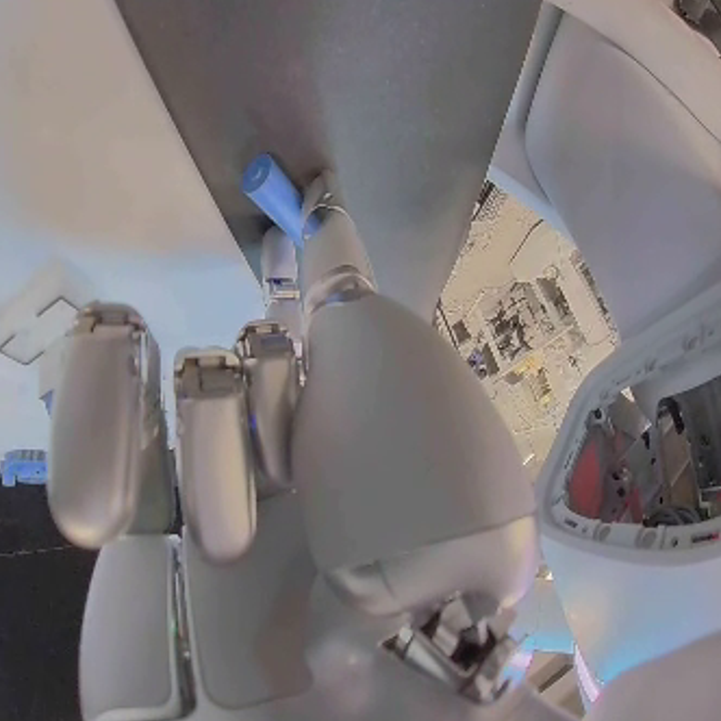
I'd like to know which is nearer the camera: the surface at [539, 331] or the surface at [459, 70].
surface at [459, 70]

2 m: is the surface at [554, 365] farther than that from the camera? Return a boolean.
True

depth check: the surface at [391, 105] beyond the surface at [559, 355]? Return a boolean.
False

From the camera's point of view, which is nearer: the surface at [537, 372] or the surface at [281, 55]?
surface at [281, 55]

Quick check: how far is the surface at [554, 365] from the surface at [391, 105], in metres? Digits only.
3.1

